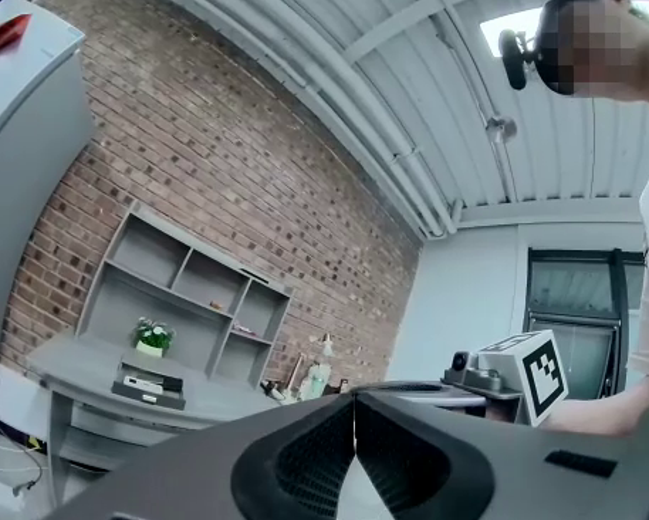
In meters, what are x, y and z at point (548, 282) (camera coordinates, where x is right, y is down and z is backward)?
(2.047, 0.127, -1.357)

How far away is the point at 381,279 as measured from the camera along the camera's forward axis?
1.893 metres

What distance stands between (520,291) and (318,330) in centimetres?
174.1

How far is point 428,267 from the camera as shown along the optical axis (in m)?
2.212

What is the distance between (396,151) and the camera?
157.6 cm

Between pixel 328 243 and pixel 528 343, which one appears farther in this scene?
pixel 328 243

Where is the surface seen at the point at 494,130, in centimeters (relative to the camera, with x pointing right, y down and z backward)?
(94.9, -80.2, -94.9)

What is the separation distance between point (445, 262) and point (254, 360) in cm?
203.9

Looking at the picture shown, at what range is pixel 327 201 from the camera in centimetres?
155.5

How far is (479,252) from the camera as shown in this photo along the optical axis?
1.877 m

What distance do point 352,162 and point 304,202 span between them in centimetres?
64.0

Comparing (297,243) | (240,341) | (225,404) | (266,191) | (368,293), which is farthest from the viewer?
(368,293)

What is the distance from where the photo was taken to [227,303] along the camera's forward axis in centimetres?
109.4

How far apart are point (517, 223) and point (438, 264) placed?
95.5 centimetres

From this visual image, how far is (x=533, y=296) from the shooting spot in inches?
55.62

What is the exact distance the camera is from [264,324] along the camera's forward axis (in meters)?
1.217

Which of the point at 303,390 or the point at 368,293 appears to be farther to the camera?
the point at 368,293

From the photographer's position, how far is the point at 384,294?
191.0 cm

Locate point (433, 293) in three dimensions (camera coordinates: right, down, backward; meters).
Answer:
(1.124, 0.326, -2.015)

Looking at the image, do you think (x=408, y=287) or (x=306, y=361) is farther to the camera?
(x=408, y=287)

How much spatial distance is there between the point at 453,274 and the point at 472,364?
2.154 m

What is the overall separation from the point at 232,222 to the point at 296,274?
19.40 inches

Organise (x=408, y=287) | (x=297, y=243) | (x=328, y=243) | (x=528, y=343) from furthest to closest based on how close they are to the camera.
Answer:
(x=408, y=287) → (x=328, y=243) → (x=297, y=243) → (x=528, y=343)
